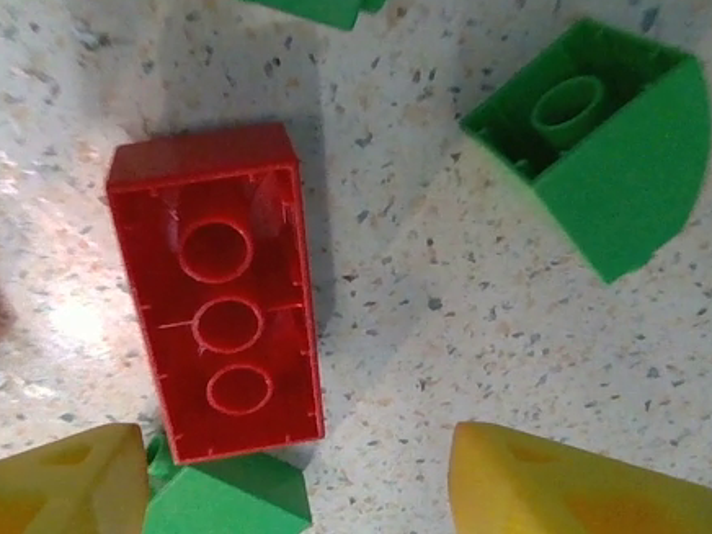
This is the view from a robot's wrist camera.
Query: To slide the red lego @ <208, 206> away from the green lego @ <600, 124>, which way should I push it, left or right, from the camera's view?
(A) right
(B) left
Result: (B) left
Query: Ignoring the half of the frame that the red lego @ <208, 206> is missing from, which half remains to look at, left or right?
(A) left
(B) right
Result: (A) left
